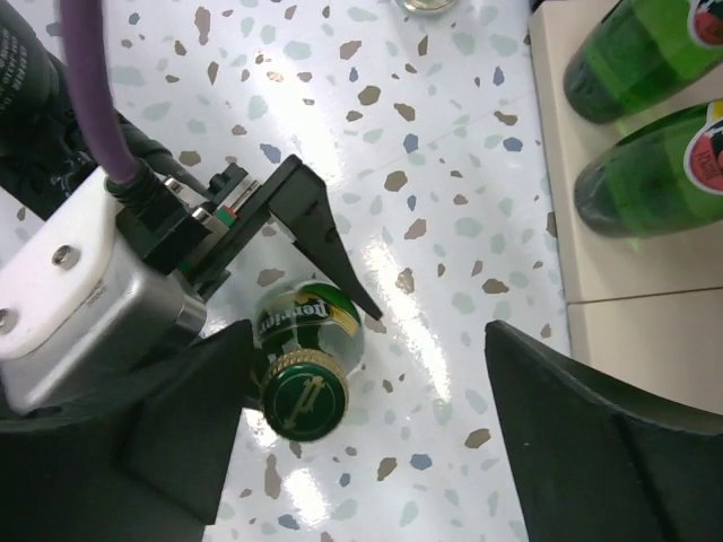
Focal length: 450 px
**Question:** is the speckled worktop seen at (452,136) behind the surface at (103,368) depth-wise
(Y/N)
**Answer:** Y

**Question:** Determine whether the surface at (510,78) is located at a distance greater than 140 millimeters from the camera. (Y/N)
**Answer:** Y

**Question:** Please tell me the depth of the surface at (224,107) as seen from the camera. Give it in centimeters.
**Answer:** About 33.8 centimeters from the camera.

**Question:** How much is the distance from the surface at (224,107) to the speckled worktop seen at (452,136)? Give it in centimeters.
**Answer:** They're about 17.7 centimeters apart.

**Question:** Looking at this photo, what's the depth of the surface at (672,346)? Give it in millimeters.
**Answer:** About 320 millimeters from the camera.

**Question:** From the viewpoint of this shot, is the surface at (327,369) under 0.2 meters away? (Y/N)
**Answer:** Y

